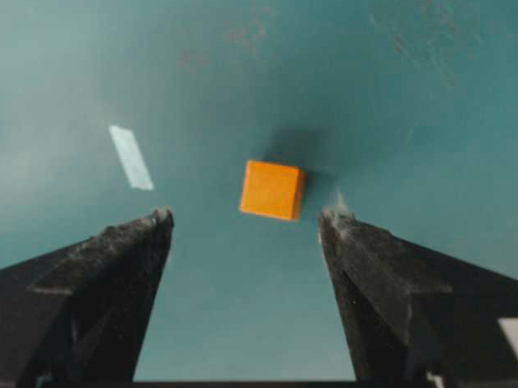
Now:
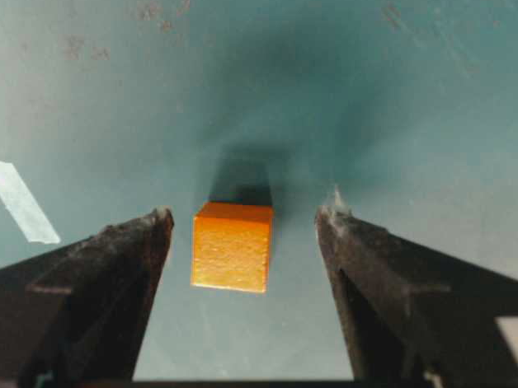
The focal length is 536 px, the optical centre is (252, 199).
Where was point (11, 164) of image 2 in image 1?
[131, 131]
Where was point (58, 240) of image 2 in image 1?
[150, 188]
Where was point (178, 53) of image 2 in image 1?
[252, 63]
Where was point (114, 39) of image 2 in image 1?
[211, 53]
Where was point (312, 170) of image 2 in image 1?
[335, 147]
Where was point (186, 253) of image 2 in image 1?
[239, 203]
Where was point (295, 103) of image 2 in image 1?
[327, 100]
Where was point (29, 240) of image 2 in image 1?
[132, 186]
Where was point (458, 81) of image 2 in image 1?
[442, 91]
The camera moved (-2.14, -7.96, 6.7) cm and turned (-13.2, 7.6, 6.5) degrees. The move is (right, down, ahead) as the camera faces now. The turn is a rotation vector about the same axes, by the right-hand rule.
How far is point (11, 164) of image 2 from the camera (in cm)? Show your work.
In image 1: (131, 131)
Lens distortion: small
With the camera's turn undone = (131, 131) rotated by (13.2, -7.6, -6.5) degrees = (29, 14)
Shift in y = 14 - 164 = -150 px
Pixels from centre = 14 - 199 = -185 px
Depth = (focal length × move down - pixels from centre × move ahead) / shift = (536 × (-7.96) - (-185) × 6.7) / (-150) = (-4266.56 - (-1239.5)) / (-150) = -3027.06 / (-150) = 20.2 cm
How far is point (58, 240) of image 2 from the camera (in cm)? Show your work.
In image 1: (150, 188)
Lens distortion: small
With the camera's turn undone = (150, 188) rotated by (13.2, -7.6, -6.5) degrees = (62, 76)
Shift in y = 76 - 240 = -164 px
Pixels from centre = 76 - 199 = -123 px
Depth = (focal length × move down - pixels from centre × move ahead) / shift = (536 × (-7.96) - (-123) × 6.7) / (-164) = (-4266.56 - (-824.1)) / (-164) = -3442.46 / (-164) = 21.0 cm
